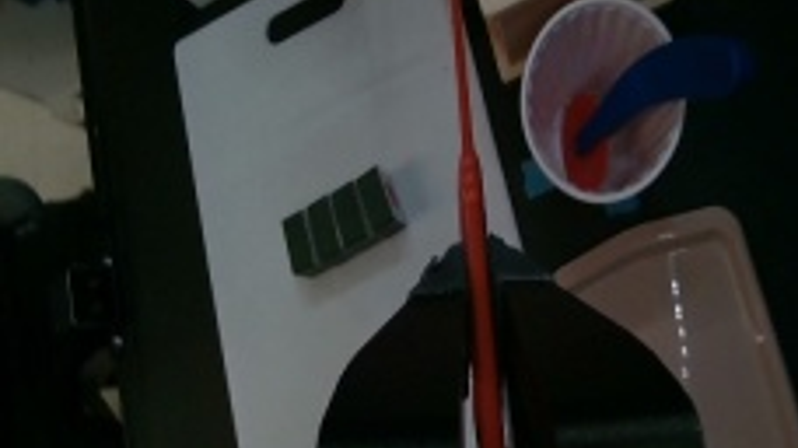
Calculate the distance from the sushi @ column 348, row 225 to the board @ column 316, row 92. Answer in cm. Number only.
11.9
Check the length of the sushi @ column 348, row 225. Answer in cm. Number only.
9.5
